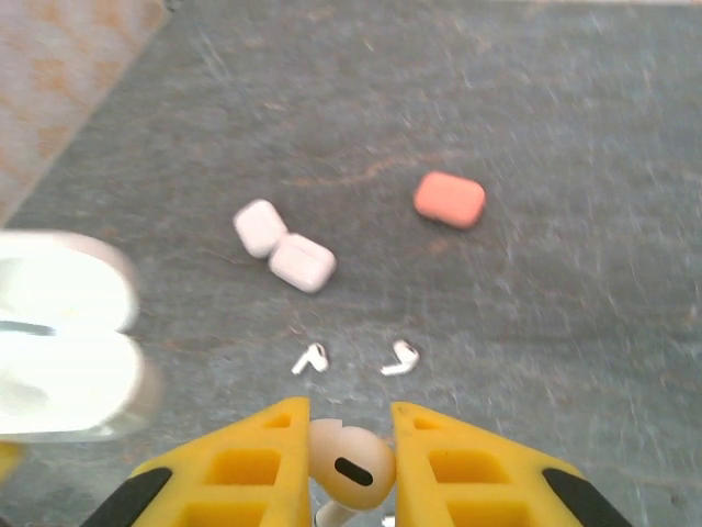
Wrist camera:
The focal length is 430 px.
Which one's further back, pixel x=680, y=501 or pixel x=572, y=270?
Pixel x=572, y=270.
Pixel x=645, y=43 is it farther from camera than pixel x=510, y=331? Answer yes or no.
Yes.
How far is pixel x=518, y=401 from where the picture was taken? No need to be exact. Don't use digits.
Thirty-two centimetres.
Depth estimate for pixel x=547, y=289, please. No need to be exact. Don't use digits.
Thirty-five centimetres.
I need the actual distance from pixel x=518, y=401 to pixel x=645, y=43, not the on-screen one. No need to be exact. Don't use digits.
Thirty-nine centimetres.
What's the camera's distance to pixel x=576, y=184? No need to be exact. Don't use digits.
Thirty-eight centimetres.
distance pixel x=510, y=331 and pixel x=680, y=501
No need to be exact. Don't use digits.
Fourteen centimetres.
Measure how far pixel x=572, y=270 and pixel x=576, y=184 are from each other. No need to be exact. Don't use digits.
Eight centimetres.
